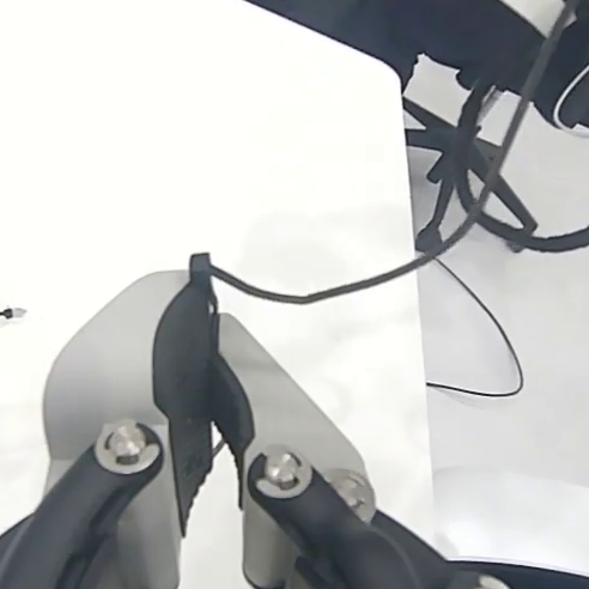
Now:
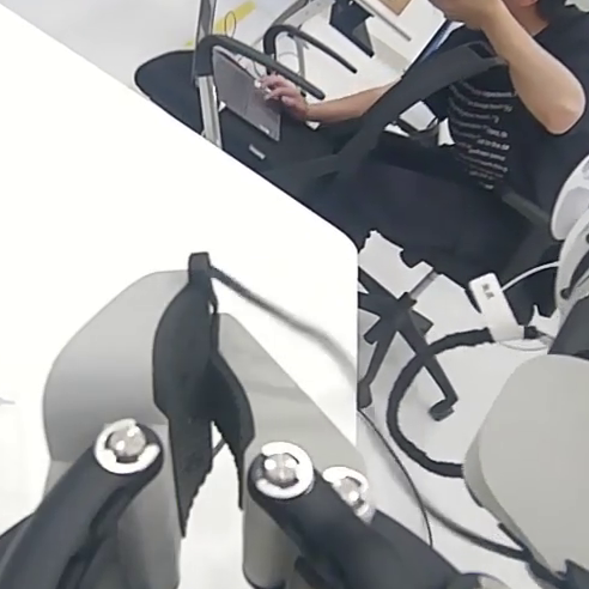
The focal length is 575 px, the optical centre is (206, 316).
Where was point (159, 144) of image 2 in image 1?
[159, 7]
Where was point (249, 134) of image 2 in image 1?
out of view
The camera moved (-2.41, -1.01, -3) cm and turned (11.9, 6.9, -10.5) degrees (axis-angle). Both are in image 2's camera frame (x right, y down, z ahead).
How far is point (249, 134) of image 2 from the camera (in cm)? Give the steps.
In image 1: out of view, so can't triangulate
Depth ≈ 124.3 cm
